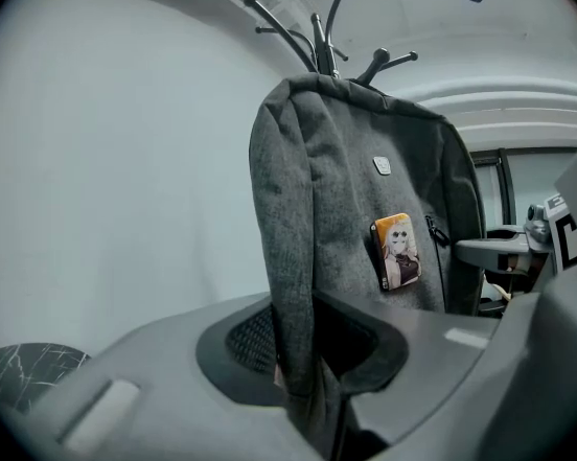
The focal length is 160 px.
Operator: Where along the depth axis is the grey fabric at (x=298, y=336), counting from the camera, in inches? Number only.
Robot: 3.6
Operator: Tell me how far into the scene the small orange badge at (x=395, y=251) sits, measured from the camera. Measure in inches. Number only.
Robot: 5.2
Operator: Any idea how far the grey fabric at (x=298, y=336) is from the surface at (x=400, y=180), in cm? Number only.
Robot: 18.2
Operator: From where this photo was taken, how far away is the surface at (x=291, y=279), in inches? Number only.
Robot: 3.7
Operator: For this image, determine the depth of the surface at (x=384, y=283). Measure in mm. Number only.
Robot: 130
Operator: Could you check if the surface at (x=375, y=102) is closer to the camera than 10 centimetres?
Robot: No
